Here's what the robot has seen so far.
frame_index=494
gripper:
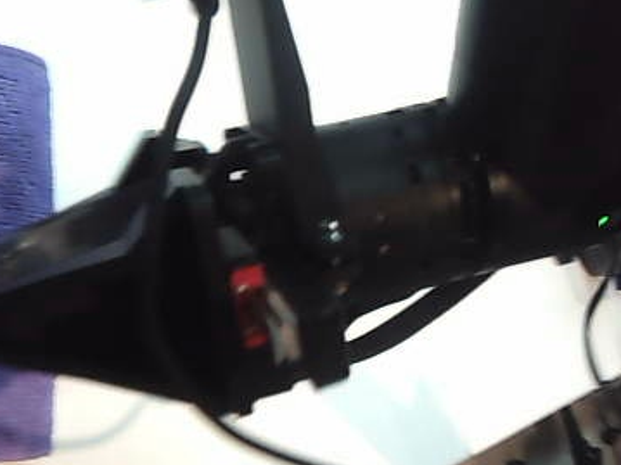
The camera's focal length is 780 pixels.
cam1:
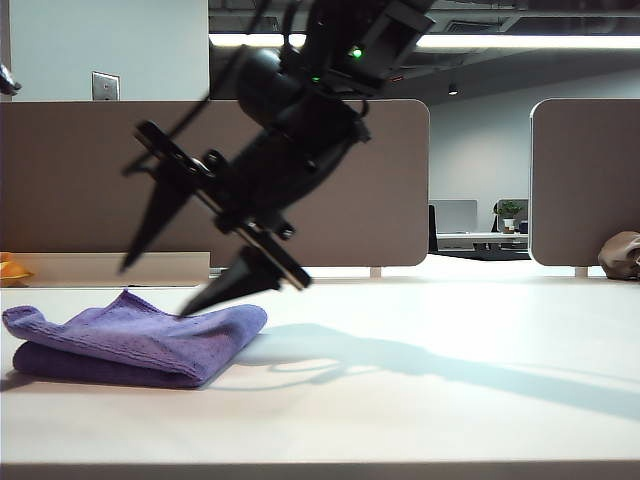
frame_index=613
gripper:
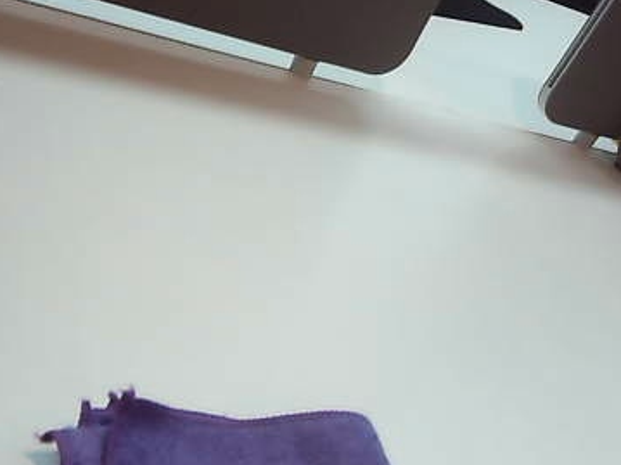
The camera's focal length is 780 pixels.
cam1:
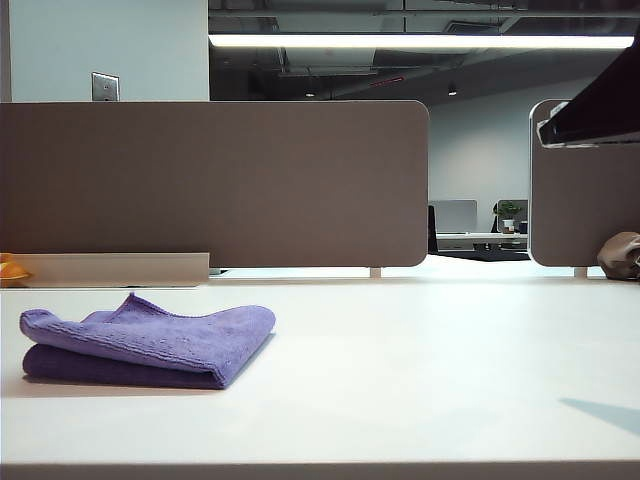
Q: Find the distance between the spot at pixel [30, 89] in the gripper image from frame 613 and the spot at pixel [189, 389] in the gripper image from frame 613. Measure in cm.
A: I get 28.0 centimeters.
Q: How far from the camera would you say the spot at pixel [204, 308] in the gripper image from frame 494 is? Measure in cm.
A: Depth: 19.5 centimeters.
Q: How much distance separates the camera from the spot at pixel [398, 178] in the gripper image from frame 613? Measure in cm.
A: 68.6 centimeters or so.
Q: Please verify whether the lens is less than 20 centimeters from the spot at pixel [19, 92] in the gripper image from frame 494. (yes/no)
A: No.
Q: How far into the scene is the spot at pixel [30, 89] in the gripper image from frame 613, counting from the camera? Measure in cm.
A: I'd estimate 54.3 centimeters.
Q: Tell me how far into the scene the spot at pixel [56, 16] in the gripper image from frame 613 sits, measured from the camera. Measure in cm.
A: It's about 65.9 centimeters away.
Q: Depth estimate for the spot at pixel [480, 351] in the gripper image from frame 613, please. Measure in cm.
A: Around 51.5 centimeters.
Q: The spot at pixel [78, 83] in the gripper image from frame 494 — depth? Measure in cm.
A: Somewhere near 34.9 centimeters.
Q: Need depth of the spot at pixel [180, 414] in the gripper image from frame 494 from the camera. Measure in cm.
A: About 35.7 centimeters.
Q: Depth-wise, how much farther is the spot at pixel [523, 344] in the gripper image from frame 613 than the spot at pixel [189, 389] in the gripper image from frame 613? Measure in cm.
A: 17.6 centimeters, approximately.
